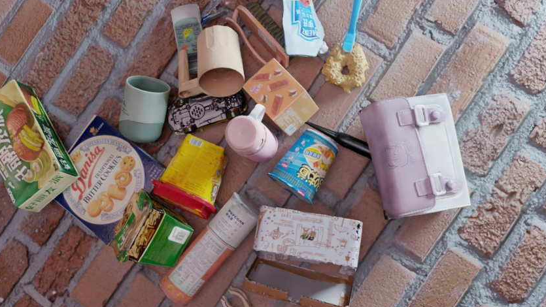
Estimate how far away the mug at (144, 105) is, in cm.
112.6
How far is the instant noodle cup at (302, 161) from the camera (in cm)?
106.6
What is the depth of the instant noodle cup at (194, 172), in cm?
109.0
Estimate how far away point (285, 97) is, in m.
1.032
